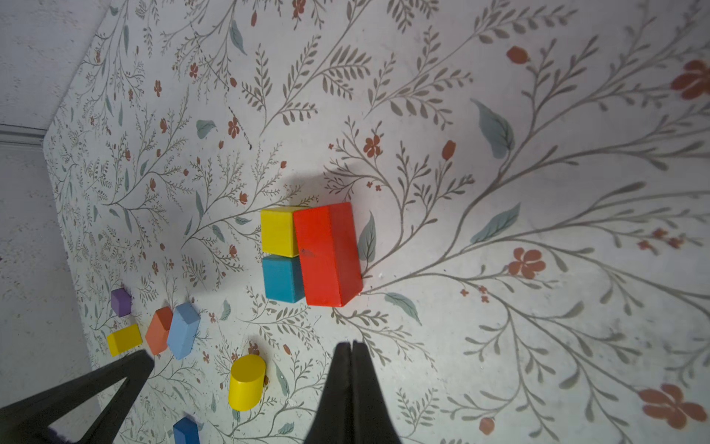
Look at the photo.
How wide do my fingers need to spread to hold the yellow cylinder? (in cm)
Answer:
2.8 cm.
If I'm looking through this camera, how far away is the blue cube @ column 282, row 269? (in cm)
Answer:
17.3 cm.
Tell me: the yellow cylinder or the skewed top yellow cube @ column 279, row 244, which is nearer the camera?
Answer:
The skewed top yellow cube.
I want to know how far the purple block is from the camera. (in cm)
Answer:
38.0 cm.
